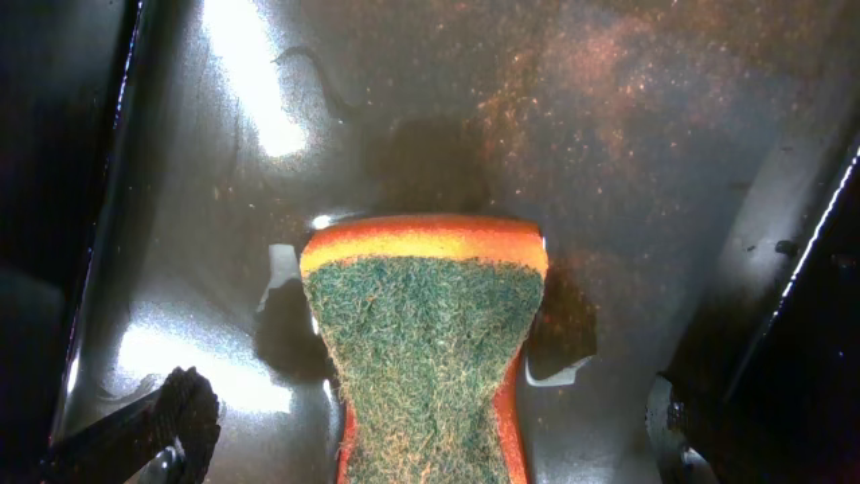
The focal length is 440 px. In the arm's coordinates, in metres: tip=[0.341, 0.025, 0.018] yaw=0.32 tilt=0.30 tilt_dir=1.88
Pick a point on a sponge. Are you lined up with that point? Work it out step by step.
Sponge: at (425, 283)
Going straight down, the gripper lands at: (427, 395)
Gap right in the image ≈ -0.001 m
Gap up in the image ≈ 0.026 m
Image right, in the arm's axes = (cos(yaw), sin(yaw)) = (cos(0.32), sin(0.32)) = (0.949, 0.315)
Image up, in the arm's axes = (-sin(yaw), cos(yaw)) = (-0.315, 0.949)
Move = gap right × image right + gap up × image up = -0.001 × (0.949, 0.315) + 0.026 × (-0.315, 0.949) = (-0.009, 0.024) m
New position = tip + move = (0.341, 0.025) + (-0.009, 0.024) = (0.332, 0.049) m
Length of the move = √((-0.009)² + 0.024²) = 0.026 m
Lined up (within 0.02 m)? 0.026 ≥ 0.02, so no
